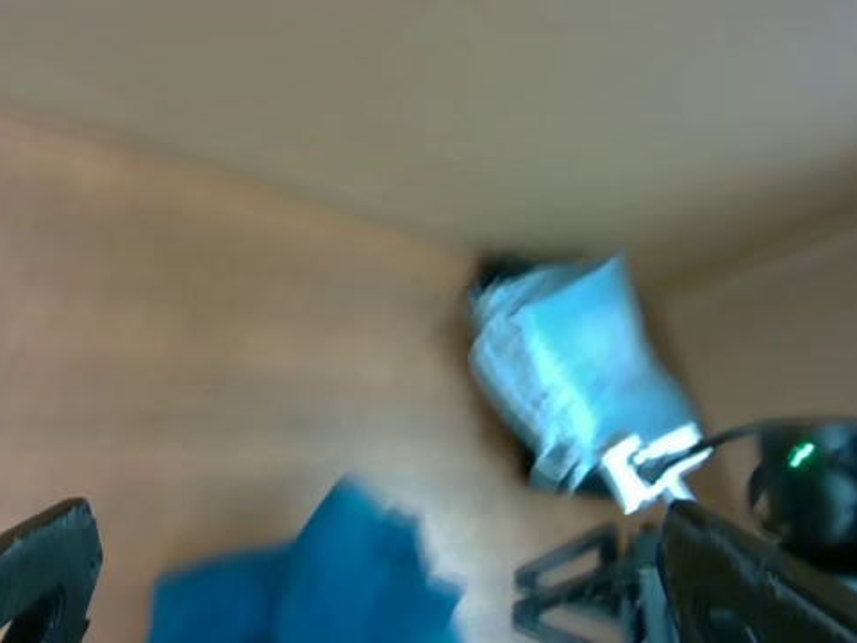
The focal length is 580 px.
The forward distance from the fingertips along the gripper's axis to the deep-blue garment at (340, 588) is 6.2 inches.
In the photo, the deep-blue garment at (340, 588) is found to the left of the gripper.
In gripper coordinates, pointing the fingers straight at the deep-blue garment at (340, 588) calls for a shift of 0.9 inches to the left and 8.2 inches down.
